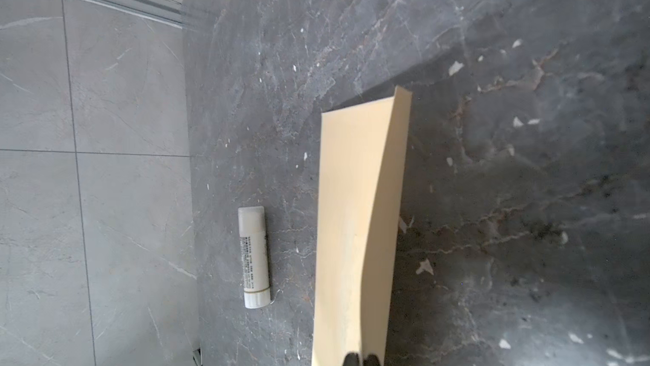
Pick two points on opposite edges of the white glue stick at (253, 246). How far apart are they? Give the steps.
Physical size ≈ 9.5 cm
Edges: (250, 207), (258, 307)
Apparent size = √((258 − 250)² + (307 − 207)²) = 100 px
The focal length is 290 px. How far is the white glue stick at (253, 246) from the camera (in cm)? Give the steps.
Depth = focal length × physical size ÷ apparent size = 290 × 9.5 ÷ 100 = 27.6 cm
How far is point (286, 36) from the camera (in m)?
0.24
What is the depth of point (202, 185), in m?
0.52
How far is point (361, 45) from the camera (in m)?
0.17
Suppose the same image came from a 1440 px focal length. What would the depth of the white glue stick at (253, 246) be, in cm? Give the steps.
Depth = focal length × physical size ÷ apparent size = 1440 × 9.5 ÷ 100 = 136.8 cm
